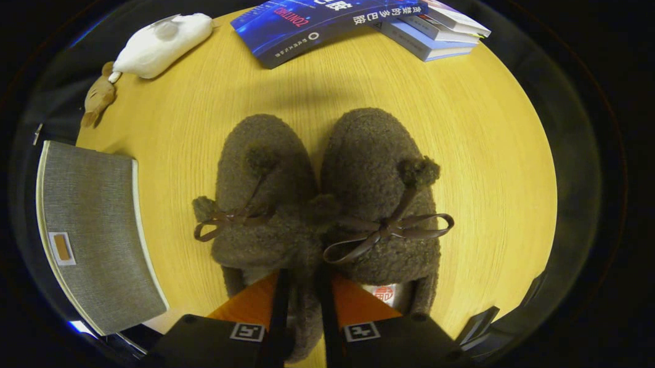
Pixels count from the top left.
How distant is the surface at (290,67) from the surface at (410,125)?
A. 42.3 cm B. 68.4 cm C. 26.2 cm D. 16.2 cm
D. 16.2 cm
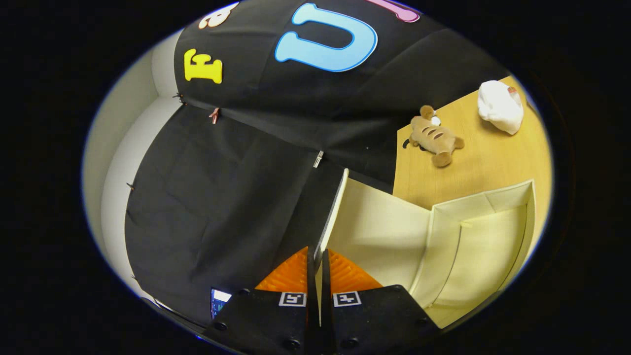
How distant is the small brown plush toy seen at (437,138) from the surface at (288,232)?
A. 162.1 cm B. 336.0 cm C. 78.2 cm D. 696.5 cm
C. 78.2 cm
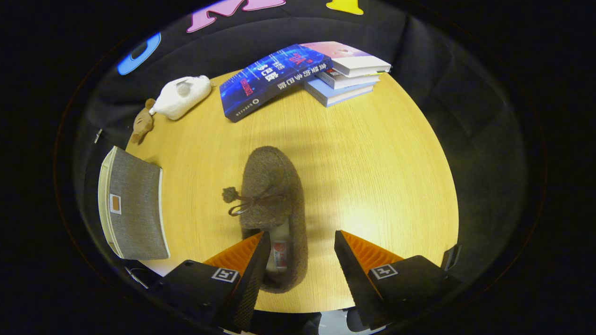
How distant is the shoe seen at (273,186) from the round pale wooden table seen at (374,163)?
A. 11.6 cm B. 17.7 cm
B. 17.7 cm
